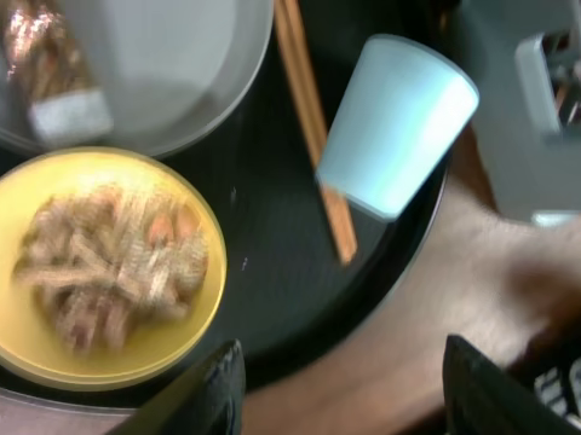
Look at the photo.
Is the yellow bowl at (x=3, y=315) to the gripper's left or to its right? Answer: left
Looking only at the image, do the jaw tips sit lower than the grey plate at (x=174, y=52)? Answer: yes
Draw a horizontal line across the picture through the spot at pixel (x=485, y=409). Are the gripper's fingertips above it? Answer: yes
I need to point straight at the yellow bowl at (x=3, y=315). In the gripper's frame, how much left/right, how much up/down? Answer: left by 172 mm / down by 58 mm
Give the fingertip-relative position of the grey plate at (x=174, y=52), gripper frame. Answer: left by 104 mm / up by 59 mm / forward by 185 mm
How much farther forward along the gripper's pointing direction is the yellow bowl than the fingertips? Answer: about 83 mm
